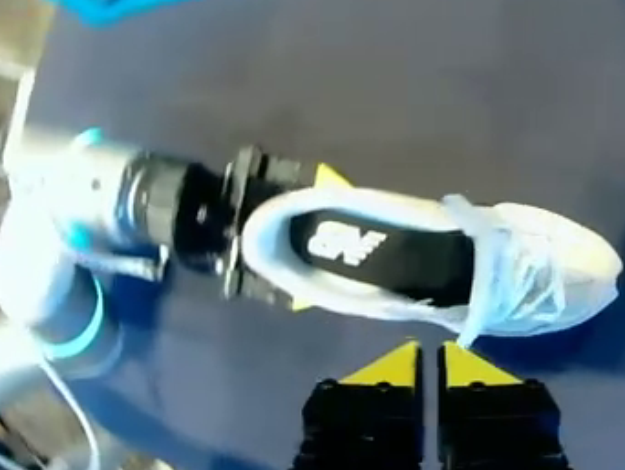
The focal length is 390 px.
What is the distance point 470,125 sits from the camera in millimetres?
310

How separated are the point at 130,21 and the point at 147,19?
44mm

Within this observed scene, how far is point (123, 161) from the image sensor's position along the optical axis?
0.314 m

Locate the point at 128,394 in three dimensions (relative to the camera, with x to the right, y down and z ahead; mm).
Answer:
(-279, 223, 476)

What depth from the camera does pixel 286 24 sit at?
0.379m

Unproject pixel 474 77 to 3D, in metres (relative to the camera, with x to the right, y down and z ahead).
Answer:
(0.142, -0.145, 0.308)

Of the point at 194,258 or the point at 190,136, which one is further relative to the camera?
the point at 190,136

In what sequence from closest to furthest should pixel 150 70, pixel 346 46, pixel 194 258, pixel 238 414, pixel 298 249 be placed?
pixel 194 258, pixel 298 249, pixel 346 46, pixel 238 414, pixel 150 70

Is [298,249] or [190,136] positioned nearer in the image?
[298,249]

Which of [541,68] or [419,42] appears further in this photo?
[419,42]

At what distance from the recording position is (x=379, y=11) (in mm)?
341

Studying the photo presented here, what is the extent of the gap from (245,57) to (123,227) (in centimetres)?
22.3

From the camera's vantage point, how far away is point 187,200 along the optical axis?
0.899ft

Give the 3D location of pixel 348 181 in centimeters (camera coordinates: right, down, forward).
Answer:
(3.3, -4.9, 35.3)

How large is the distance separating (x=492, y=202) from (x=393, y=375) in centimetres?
25.4

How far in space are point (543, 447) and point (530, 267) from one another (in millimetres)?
172

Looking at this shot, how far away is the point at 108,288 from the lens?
47.9 centimetres

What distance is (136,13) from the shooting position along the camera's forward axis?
0.480 metres

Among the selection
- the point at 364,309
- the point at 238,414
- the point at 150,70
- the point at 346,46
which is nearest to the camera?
the point at 364,309

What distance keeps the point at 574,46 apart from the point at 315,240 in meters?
0.304

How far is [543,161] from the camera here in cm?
28.6

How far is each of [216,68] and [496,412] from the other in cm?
43.7

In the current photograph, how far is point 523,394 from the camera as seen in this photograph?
0.256ft
